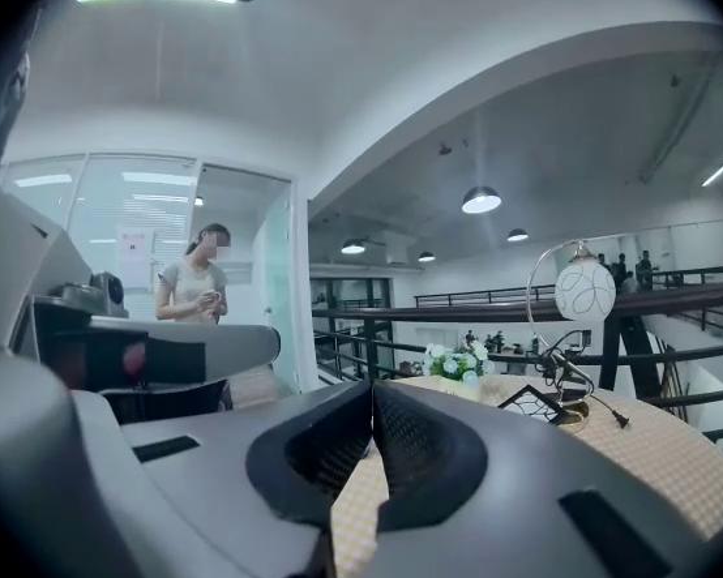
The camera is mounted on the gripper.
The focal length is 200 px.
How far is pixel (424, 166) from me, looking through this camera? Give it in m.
about 2.70 m

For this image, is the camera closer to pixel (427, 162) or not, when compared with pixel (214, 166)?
nope

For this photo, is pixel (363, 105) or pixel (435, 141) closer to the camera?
pixel (363, 105)

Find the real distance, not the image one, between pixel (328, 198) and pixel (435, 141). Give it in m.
about 1.70 m

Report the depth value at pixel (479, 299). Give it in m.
about 5.15 m

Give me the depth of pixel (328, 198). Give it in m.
about 1.94 m

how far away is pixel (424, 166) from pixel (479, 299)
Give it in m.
about 4.12 m

